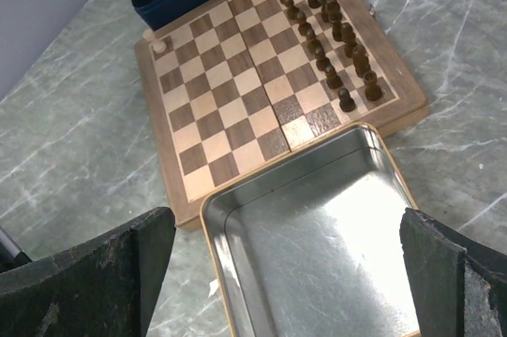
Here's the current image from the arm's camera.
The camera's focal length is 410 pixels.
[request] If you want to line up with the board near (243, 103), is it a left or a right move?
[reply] Left
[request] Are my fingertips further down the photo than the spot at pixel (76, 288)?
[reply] No
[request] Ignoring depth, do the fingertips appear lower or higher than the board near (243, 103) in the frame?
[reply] Lower
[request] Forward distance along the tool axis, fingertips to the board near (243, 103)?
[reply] 26.7 cm
